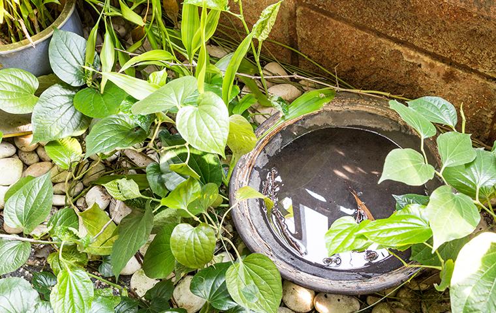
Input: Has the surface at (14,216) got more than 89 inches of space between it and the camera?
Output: no
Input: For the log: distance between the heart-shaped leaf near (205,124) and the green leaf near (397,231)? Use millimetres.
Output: It comes to 374 millimetres.
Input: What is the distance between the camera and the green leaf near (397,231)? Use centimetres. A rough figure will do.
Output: 136 centimetres from the camera.
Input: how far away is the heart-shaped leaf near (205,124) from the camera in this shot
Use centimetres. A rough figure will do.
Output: Roughly 139 centimetres from the viewpoint.
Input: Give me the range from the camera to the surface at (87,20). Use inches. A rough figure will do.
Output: Estimated at 82 inches.
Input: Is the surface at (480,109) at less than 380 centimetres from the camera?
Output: yes
